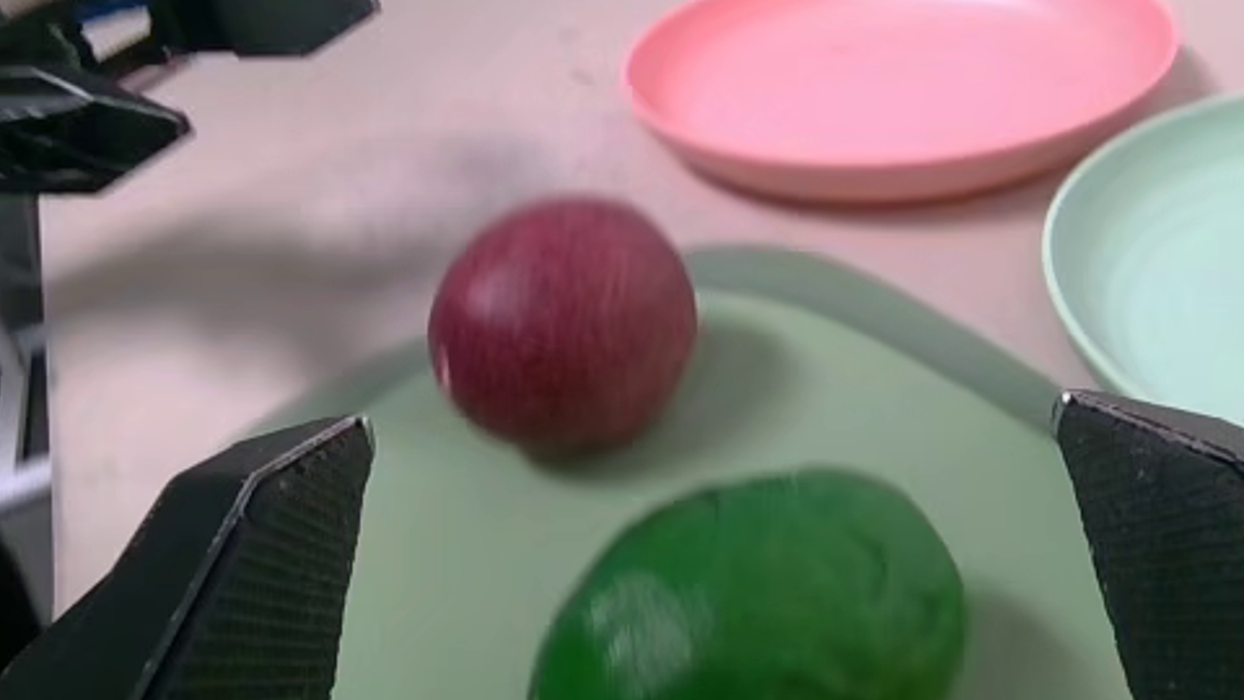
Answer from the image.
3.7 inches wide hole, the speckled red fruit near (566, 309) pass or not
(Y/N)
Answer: Y
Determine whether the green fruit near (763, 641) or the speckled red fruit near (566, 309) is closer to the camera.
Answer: That would be the green fruit.
